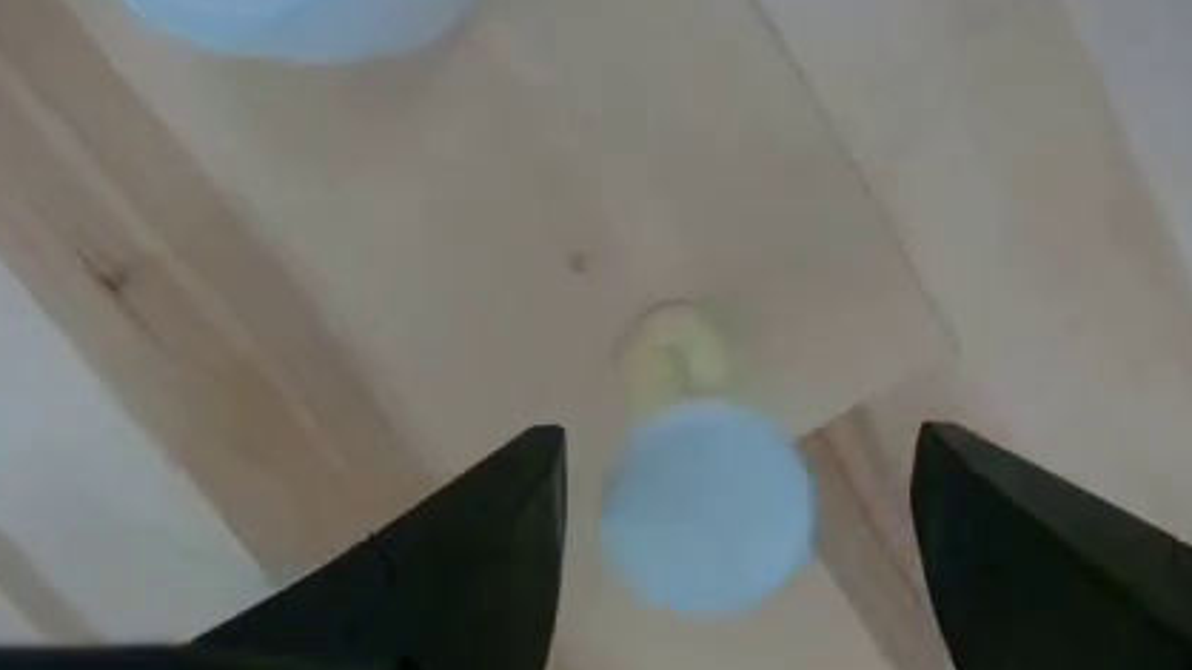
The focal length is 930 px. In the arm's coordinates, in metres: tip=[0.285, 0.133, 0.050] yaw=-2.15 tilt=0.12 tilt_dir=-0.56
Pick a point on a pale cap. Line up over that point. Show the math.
Pale cap: at (705, 503)
Where the gripper would land: (744, 472)
Error right in the image ≈ -0.004 m
Error up in the image ≈ -0.004 m
Image right, in the arm's axes = (cos(yaw), sin(yaw)) = (cos(-2.15), sin(-2.15)) = (-0.547, -0.837)
Image up, in the arm's axes = (-sin(yaw), cos(yaw)) = (0.837, -0.547)
Move = error right × image right + error up × image up = -0.004 × (-0.547, -0.837) + (-0.004) × (0.837, -0.547) = (-0.001, 0.006) m
Target = tip + move = (0.285, 0.133) + (-0.001, 0.006) = (0.284, 0.139) m
Length of the move = √((-0.001)² + 0.006²) = 0.006 m
Already lined up (within 0.02 m)? 0.006 < 0.02, so yes
